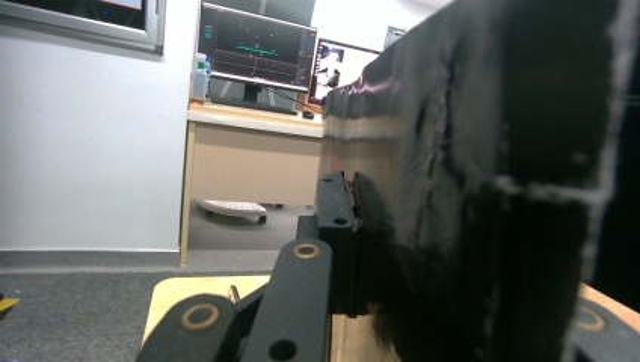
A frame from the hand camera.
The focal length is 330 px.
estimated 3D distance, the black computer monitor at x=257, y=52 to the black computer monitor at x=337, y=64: 0.44 meters.
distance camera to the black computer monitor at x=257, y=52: 1.68 meters.
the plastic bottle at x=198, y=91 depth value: 1.37 meters.
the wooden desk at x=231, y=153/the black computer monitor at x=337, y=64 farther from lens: The black computer monitor.
